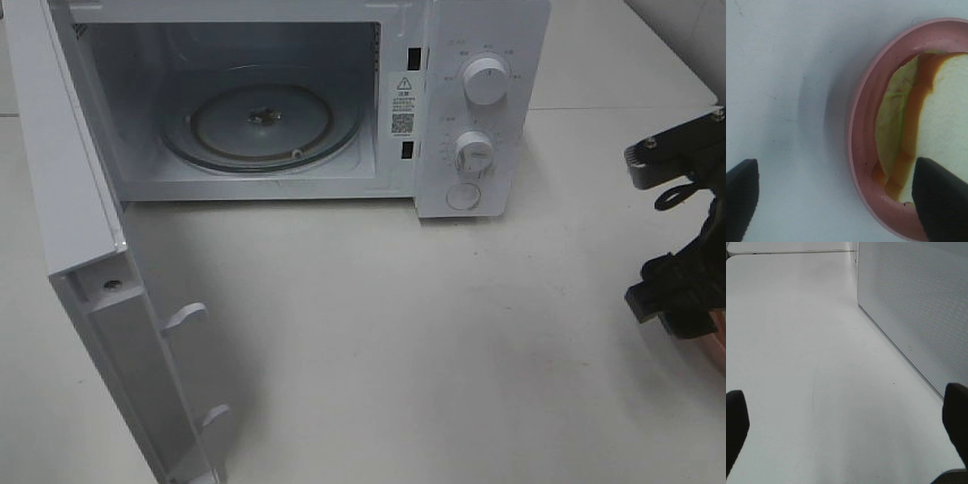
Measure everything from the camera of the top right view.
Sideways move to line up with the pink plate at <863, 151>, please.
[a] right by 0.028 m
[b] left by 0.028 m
a
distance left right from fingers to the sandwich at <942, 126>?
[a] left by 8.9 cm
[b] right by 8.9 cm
b
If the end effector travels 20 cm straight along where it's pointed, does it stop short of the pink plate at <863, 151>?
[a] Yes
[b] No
b
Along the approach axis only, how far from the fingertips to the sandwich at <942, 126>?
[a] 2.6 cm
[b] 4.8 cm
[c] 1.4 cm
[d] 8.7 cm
d
